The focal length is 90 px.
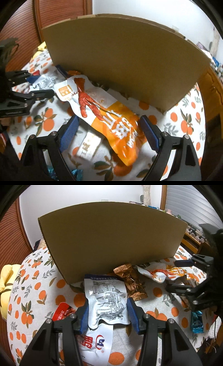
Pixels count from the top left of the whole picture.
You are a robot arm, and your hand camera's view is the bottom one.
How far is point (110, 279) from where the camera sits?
141 mm

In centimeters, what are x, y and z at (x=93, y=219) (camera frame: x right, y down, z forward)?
(-1.9, -6.3, 7.5)

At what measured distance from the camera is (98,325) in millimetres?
94

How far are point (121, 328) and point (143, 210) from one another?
0.527 feet

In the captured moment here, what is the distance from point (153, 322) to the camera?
63 millimetres

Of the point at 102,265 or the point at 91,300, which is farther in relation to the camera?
the point at 102,265

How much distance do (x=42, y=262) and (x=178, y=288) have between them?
330 mm

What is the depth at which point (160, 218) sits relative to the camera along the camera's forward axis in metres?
0.10

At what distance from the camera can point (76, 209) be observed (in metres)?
0.06

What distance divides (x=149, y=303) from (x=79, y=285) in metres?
0.12

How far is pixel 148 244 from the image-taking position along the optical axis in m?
0.14

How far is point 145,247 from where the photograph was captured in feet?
0.46

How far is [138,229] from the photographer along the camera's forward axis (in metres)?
0.10

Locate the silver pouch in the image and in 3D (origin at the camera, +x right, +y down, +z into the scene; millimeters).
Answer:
[107,302], at (-4, 32, 107)

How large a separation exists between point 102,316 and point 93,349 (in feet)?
0.15

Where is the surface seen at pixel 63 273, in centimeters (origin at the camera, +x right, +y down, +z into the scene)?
(-7.5, -0.7, 11.9)

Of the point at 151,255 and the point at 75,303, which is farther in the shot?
the point at 151,255

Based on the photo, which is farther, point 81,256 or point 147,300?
point 147,300
